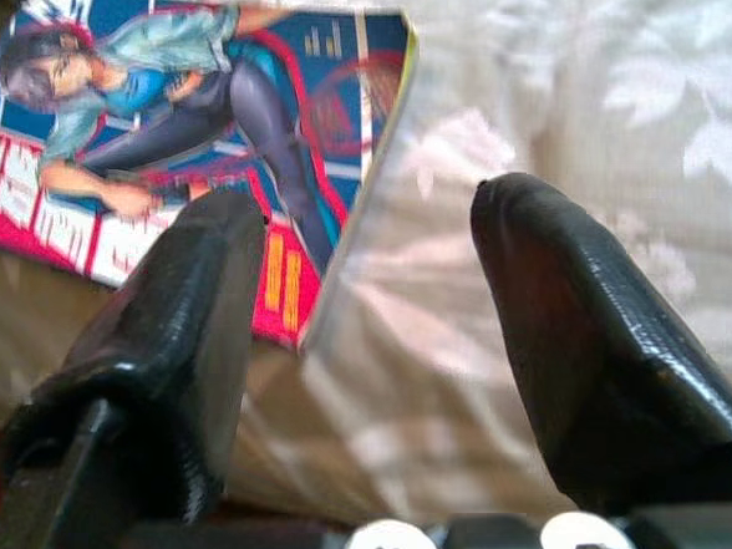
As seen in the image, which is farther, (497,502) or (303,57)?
(303,57)

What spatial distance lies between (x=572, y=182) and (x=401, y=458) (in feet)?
0.426

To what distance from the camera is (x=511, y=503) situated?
7.14 inches

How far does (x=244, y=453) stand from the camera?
20.7 cm

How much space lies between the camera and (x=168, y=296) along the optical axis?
60 mm

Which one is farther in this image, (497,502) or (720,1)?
(720,1)

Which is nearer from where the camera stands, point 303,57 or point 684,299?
point 684,299

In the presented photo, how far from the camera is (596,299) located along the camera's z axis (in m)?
0.061

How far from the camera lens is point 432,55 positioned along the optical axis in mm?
235

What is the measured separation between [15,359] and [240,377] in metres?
0.202

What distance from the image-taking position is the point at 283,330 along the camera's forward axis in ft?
0.600

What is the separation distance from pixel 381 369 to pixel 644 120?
0.153 metres

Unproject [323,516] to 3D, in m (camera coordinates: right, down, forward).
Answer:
(-0.018, 0.101, 0.207)

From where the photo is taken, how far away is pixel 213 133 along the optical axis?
0.217 meters

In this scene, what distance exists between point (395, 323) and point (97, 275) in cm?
12.1

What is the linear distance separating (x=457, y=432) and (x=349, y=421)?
4.1 centimetres

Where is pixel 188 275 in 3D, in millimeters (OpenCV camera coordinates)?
(-23, 0, 63)

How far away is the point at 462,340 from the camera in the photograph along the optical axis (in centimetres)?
18.7

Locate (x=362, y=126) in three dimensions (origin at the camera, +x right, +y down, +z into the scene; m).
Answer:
(-0.002, -0.062, 0.207)

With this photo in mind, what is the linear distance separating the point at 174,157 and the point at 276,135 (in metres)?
0.046

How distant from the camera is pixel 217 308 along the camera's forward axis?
6.4 centimetres
